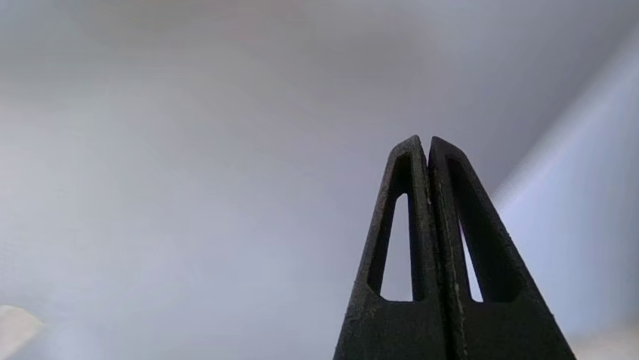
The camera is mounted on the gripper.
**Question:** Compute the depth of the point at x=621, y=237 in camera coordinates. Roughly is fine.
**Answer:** Approx. 0.73 metres.

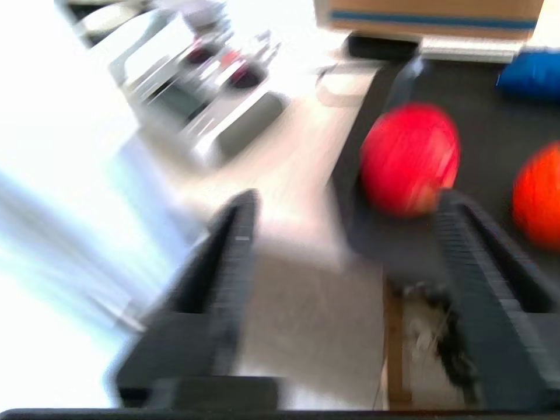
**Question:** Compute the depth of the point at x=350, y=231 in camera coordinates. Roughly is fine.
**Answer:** Approx. 0.34 metres.

